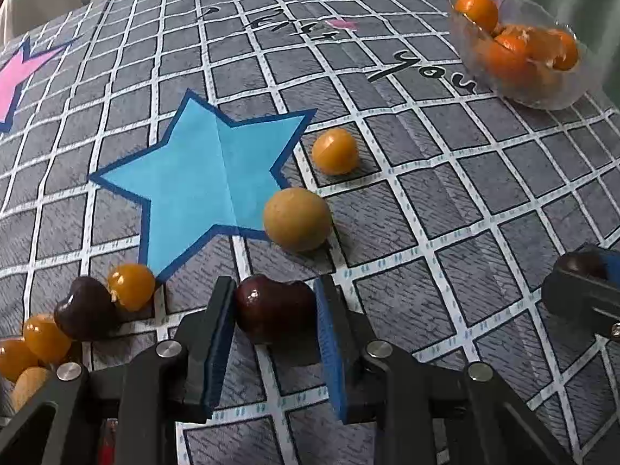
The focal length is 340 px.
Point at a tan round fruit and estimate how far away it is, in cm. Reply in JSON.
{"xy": [297, 221], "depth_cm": 12.8}
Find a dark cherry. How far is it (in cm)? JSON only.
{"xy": [273, 312], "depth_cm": 10.8}
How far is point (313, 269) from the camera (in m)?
0.136
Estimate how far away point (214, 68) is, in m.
0.225
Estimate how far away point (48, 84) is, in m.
0.254
